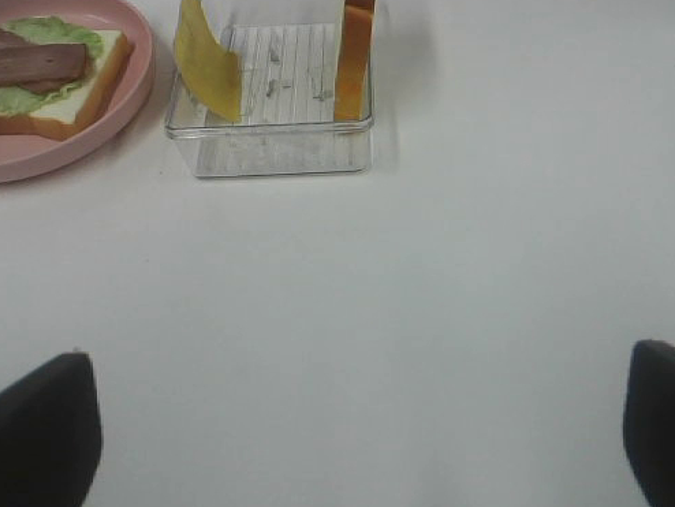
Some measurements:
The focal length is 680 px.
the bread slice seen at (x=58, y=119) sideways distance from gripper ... left: 200 mm
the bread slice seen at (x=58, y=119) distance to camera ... 479 mm
